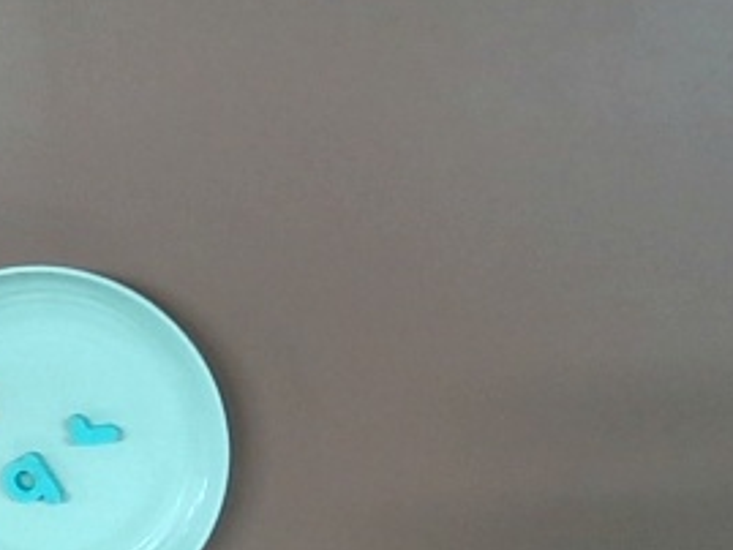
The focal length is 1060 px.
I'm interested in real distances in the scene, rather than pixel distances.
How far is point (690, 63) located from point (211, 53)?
0.250m

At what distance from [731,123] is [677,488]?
0.649 ft

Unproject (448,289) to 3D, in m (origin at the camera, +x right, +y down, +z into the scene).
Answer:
(0.042, 0.008, 0.582)

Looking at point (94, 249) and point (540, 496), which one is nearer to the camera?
point (94, 249)

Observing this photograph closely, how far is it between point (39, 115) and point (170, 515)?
227 mm

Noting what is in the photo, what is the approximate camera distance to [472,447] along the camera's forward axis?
59.1 cm

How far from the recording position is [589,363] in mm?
595

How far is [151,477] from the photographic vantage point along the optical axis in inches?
22.12

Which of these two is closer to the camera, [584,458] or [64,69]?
[64,69]

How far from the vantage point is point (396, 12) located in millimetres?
565

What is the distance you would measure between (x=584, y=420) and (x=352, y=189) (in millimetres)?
179

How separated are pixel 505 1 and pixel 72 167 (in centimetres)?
24.2

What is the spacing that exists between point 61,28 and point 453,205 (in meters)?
0.228

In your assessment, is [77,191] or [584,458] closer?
[77,191]

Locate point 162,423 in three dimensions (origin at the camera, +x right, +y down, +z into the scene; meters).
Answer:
(-0.110, 0.080, 0.560)

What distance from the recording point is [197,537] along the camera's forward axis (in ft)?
1.811

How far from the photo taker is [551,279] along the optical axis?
1.930 feet

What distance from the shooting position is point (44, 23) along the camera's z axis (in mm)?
540

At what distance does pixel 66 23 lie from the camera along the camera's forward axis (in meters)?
0.542

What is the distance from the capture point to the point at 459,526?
0.595 m

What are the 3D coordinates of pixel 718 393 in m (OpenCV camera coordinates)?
(0.186, 0.065, 0.606)
